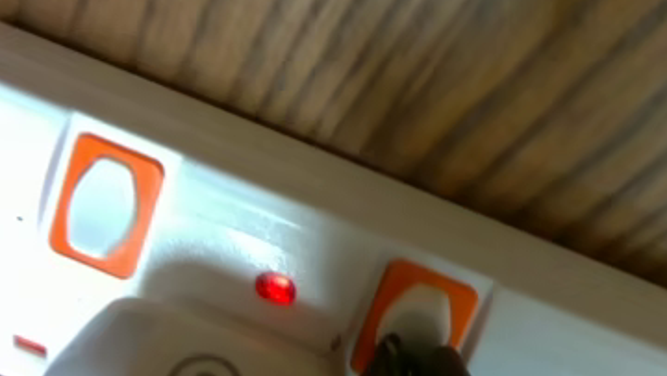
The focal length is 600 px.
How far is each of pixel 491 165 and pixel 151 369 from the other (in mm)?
62

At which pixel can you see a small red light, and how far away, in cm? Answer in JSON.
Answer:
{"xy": [276, 289], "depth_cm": 10.1}

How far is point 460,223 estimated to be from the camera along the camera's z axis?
0.341 feet

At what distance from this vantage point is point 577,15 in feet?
0.285

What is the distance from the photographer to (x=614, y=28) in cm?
8.6

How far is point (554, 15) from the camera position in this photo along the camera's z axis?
0.088 metres

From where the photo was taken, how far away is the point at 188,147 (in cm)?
10.2

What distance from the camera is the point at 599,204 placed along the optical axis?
10.1 cm

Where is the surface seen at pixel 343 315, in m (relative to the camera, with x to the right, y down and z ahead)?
(0.002, 0.021, 0.100)

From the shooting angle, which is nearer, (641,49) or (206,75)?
(641,49)

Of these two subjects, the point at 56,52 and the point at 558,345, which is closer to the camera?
the point at 558,345

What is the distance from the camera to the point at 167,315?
0.092 m

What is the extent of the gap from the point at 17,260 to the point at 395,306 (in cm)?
6.5

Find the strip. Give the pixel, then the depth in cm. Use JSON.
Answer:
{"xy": [582, 308], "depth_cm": 9.3}

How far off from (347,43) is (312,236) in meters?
0.033

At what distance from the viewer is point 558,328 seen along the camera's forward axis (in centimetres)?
9.2

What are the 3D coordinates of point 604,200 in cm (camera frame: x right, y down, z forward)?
(4.8, 0.2, 10.1)

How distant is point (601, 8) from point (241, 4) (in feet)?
0.194

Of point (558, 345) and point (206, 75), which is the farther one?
point (206, 75)
